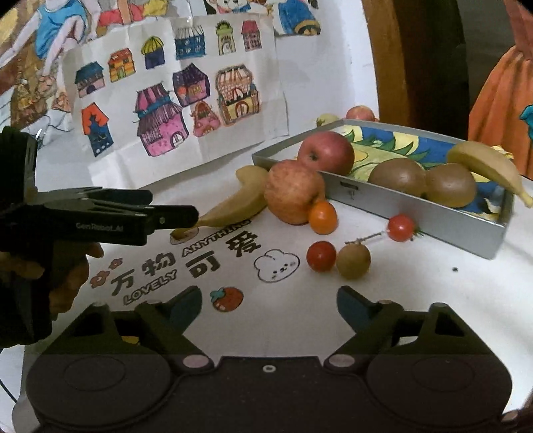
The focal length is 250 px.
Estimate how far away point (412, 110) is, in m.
0.451
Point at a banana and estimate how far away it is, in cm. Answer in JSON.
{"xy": [476, 160], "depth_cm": 18.0}
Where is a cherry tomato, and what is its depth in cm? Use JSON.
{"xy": [320, 253], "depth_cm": 19.7}
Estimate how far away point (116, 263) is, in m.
0.272
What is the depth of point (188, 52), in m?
0.307
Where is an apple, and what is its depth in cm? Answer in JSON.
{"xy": [293, 187], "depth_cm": 23.0}
